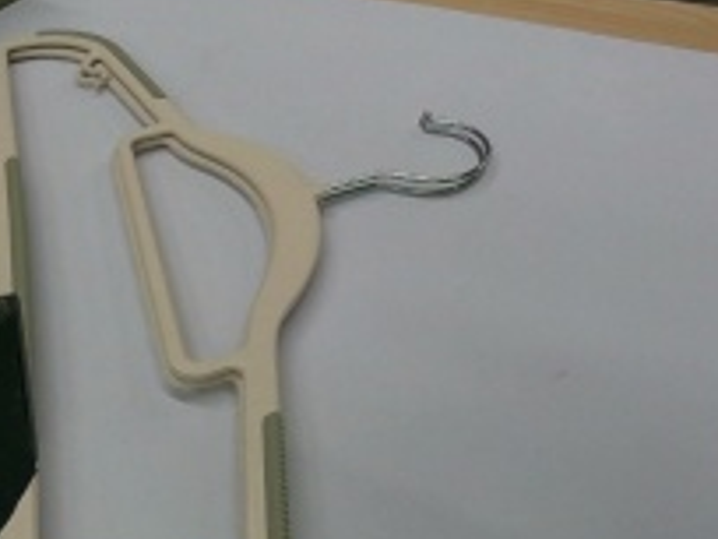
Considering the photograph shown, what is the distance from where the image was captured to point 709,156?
321 mm

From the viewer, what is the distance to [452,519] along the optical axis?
212 mm

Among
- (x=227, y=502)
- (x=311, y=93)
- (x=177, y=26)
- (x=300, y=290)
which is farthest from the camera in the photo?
(x=177, y=26)

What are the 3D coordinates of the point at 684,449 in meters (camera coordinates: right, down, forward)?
(0.093, 0.052, 0.224)

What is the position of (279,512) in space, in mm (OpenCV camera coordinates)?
(-22, 68, 211)

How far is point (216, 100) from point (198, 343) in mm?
161

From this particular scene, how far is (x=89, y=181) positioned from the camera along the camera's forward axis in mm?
337

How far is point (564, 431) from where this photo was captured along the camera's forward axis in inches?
9.06

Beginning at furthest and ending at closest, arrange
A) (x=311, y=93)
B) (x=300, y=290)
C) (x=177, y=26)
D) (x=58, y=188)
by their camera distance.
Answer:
(x=177, y=26) → (x=311, y=93) → (x=58, y=188) → (x=300, y=290)

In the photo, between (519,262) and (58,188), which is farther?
(58,188)

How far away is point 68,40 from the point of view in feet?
1.389

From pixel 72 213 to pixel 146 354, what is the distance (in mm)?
94

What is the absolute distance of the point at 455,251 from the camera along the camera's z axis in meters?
0.290

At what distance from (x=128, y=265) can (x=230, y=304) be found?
49 mm

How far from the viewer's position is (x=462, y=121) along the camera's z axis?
35.2cm

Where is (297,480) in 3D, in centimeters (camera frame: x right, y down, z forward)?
(-1.8, 6.2, 22.3)

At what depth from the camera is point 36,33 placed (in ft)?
1.419

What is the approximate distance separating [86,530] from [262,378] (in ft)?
0.223

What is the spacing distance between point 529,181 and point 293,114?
0.388 feet

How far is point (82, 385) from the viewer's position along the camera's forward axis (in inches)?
9.94

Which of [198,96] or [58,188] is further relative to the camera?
[198,96]

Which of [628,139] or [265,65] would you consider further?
[265,65]

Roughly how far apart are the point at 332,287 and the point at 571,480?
0.107 metres
